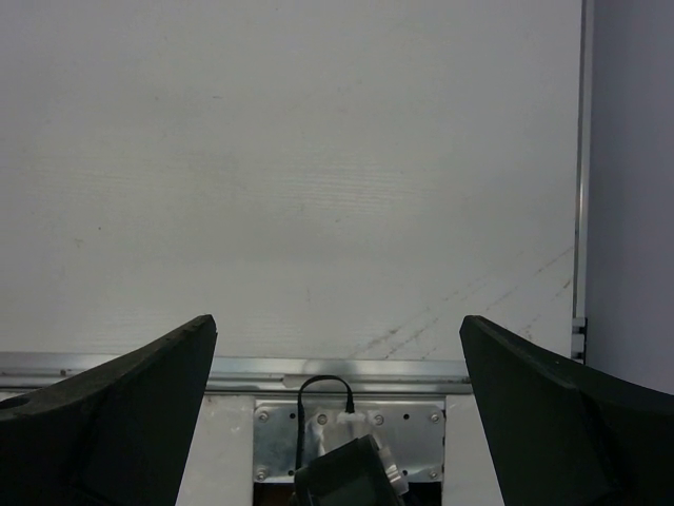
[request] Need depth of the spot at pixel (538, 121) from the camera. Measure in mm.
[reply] Close to 457 mm.
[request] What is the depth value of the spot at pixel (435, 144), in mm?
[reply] Maybe 449 mm.
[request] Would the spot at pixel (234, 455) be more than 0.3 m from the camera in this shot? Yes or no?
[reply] Yes
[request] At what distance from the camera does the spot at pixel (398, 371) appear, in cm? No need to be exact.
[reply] The depth is 45 cm.
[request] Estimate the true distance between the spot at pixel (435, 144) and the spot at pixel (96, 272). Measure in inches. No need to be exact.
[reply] The distance is about 15 in.
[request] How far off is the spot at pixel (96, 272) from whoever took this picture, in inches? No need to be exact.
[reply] About 17 in.
